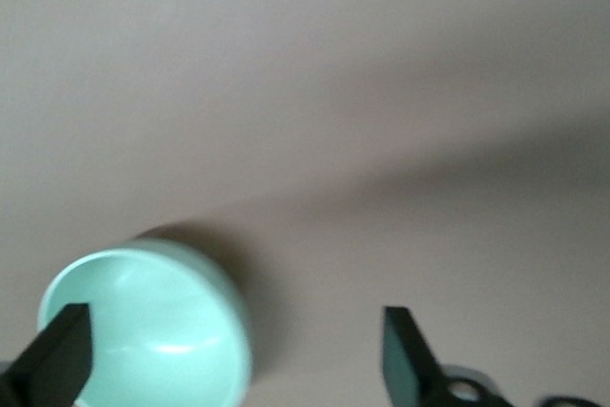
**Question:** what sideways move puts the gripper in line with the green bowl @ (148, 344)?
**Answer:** Left by 3.0 inches.

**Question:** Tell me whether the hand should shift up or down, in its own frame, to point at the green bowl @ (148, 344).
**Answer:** Down.

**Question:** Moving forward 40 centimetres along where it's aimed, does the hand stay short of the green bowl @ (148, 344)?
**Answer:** No.

